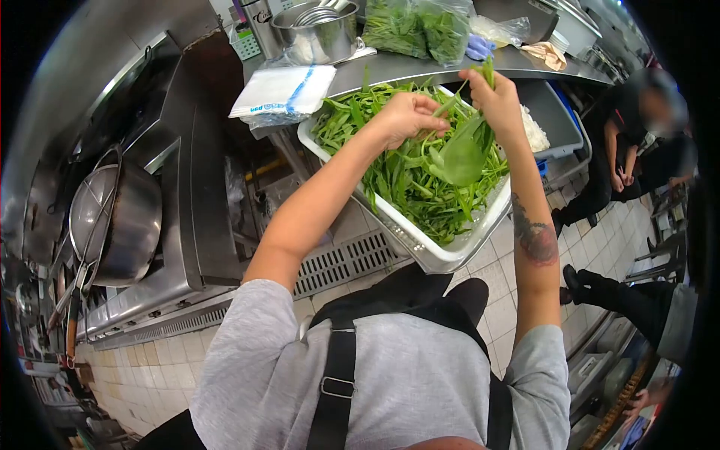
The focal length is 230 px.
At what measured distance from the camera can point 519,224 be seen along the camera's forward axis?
0.265 metres

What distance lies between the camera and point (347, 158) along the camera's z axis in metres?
0.280

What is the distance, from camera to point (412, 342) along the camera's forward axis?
245 millimetres

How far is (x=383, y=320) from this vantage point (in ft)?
0.880

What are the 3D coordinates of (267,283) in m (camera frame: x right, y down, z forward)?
(-0.095, 0.056, 0.247)

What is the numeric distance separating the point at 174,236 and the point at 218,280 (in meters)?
0.155

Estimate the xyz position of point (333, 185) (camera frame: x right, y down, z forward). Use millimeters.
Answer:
(-22, -62, 288)

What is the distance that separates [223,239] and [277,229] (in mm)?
409

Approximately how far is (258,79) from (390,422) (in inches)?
25.16

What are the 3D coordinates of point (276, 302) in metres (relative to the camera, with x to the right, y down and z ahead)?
(-0.080, 0.074, 0.232)

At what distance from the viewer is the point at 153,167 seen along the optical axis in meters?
0.468

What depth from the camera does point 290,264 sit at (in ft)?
0.981

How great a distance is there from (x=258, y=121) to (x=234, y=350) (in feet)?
1.314

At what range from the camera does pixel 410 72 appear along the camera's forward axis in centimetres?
48.6

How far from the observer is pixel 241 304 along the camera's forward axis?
0.218 meters

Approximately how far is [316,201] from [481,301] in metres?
0.611

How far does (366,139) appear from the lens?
0.271m

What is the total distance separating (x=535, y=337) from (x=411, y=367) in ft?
0.529
